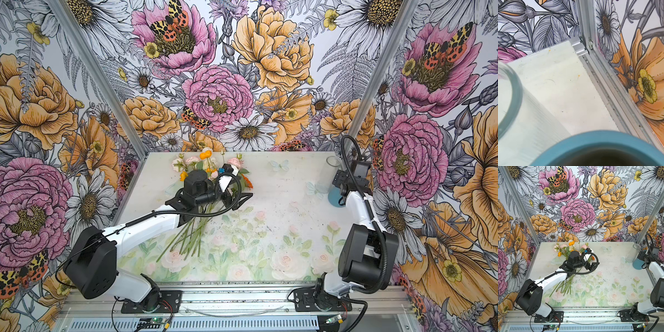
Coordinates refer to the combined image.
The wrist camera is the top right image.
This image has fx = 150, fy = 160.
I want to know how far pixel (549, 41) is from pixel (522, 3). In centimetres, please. 10.3 cm.
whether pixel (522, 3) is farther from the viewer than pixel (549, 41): No.
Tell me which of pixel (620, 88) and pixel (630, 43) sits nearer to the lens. Pixel (630, 43).
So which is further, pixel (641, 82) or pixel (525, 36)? Pixel (525, 36).
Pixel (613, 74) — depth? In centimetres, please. 40.8 cm.
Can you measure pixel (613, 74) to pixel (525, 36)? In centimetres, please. 23.6 cm.
